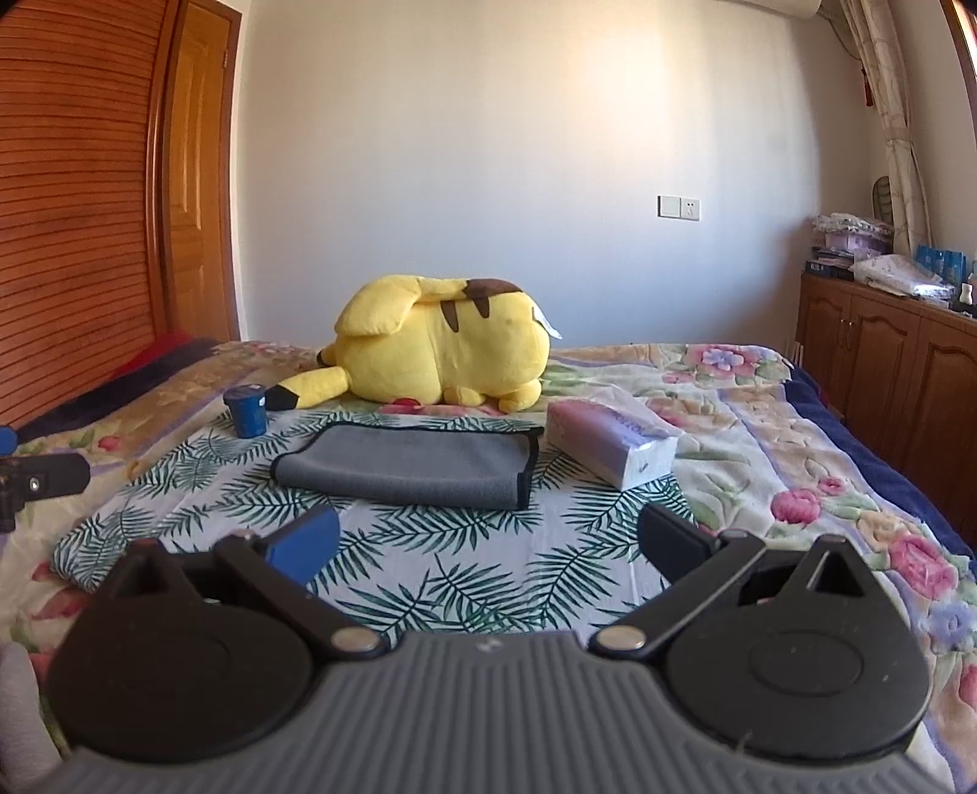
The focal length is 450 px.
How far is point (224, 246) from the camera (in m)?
1.669
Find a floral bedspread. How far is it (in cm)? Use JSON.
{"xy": [755, 467], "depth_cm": 54.2}
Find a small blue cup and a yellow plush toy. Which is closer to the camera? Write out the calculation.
Small blue cup: pixel (245, 400), depth ≈ 56.8 cm
Yellow plush toy: pixel (425, 340), depth ≈ 74.8 cm
Compare the depths: 56.8 < 74.8
Closer to the camera: small blue cup
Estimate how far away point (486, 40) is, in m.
1.347
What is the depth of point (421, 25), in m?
1.339
